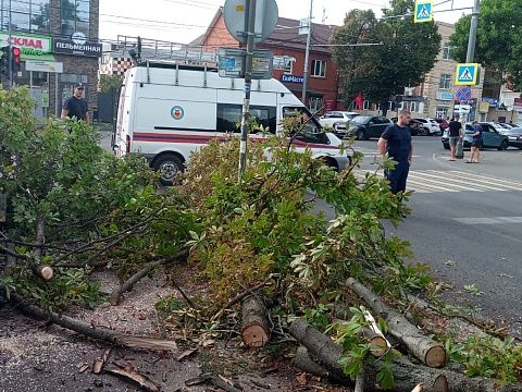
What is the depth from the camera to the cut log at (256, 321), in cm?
444.9
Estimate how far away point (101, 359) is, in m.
4.211
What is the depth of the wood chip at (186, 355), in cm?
442.8
